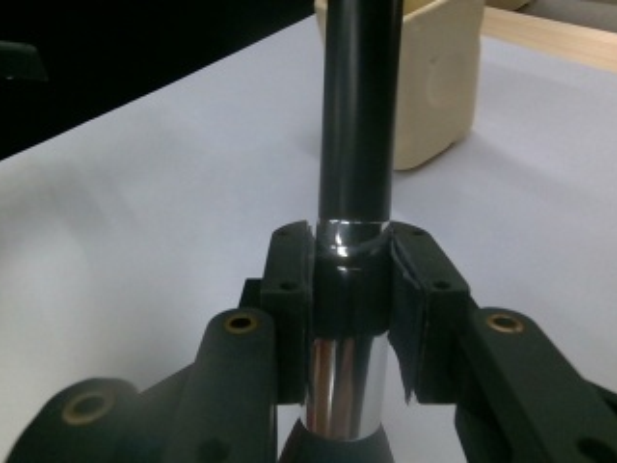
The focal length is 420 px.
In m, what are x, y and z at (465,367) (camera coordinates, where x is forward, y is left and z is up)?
(0.069, -0.026, -0.022)

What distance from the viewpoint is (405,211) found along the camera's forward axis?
0.27 m

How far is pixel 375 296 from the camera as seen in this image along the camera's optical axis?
8.2 centimetres

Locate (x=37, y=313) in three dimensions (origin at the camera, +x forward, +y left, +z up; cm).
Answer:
(28.1, 18.3, -5.5)

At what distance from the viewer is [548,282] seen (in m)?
0.22

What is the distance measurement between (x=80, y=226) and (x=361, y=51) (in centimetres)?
32.5

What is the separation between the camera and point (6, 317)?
0.28 meters

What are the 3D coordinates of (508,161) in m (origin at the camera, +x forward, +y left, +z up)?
(0.283, -0.135, 0.048)

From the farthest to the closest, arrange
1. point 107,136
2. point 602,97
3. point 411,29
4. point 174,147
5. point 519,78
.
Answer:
1. point 107,136
2. point 174,147
3. point 519,78
4. point 602,97
5. point 411,29

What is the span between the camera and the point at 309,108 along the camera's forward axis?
0.38m

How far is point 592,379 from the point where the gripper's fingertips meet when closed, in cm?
14.6

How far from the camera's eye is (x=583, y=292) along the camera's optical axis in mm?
209

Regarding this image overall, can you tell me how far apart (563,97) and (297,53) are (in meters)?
0.28

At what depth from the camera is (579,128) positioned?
0.29m

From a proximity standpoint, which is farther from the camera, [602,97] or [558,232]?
[602,97]

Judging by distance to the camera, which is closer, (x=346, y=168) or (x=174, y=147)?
(x=346, y=168)

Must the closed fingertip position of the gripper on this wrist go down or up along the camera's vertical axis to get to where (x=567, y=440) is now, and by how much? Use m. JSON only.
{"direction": "down", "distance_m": 0.017}

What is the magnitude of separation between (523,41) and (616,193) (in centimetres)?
24.8

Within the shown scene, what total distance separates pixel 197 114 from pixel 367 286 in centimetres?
38.5

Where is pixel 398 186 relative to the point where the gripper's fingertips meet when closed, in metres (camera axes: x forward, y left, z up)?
(0.177, -0.053, 0.038)

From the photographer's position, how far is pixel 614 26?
120.1 cm

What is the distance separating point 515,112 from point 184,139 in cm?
28.4

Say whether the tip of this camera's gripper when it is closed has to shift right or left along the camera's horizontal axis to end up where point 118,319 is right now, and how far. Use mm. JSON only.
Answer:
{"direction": "left", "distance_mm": 128}

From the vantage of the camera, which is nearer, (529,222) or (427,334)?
(427,334)

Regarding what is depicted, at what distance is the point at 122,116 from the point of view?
456 millimetres

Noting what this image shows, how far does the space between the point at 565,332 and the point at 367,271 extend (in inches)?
6.57

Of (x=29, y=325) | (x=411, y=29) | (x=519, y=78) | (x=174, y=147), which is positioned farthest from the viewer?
(x=174, y=147)
